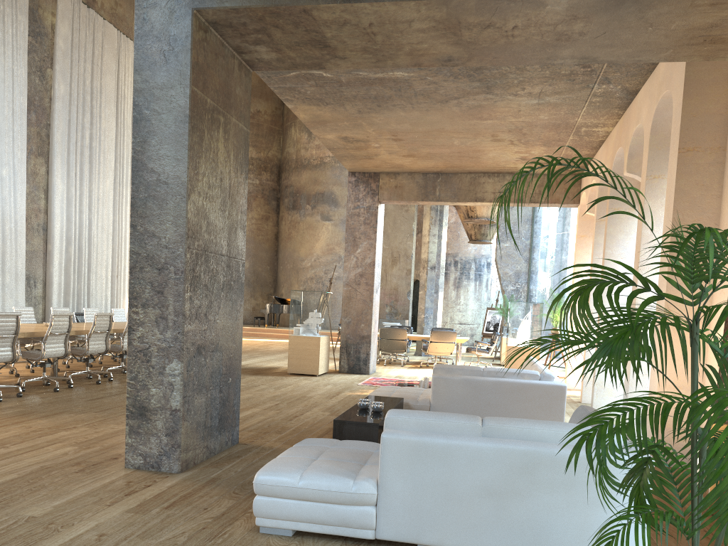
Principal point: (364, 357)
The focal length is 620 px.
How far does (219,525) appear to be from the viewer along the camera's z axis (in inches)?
139

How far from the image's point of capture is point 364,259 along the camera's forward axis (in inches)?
471

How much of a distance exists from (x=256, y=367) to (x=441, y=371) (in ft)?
21.2

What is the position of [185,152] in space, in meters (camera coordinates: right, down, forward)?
(-1.25, -1.44, 4.38)

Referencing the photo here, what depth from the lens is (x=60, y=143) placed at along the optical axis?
15415 mm

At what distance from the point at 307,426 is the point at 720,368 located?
4.81 m

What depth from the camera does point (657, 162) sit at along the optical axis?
6418 millimetres

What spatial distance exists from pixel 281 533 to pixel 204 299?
209 cm

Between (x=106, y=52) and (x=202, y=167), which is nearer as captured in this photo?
(x=202, y=167)

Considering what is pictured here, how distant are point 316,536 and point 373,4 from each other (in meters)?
3.39

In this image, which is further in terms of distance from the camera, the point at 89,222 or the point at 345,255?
the point at 89,222

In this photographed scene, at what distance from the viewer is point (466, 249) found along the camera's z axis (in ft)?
81.1

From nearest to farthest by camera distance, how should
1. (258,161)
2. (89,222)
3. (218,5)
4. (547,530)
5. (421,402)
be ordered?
(547,530) → (218,5) → (421,402) → (89,222) → (258,161)

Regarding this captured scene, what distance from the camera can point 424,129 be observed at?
886 centimetres

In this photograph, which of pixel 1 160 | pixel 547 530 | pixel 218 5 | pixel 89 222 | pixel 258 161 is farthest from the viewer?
pixel 258 161

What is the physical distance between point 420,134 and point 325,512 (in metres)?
7.15

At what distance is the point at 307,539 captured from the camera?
340 cm

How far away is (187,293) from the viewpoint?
4490 mm

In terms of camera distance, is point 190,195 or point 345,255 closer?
point 190,195

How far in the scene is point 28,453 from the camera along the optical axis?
194 inches

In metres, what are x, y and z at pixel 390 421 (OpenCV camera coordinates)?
(0.14, 0.34, 3.38)

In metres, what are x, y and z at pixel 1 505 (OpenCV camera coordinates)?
(-2.14, 0.87, 3.69)

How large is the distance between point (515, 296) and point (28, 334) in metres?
13.1
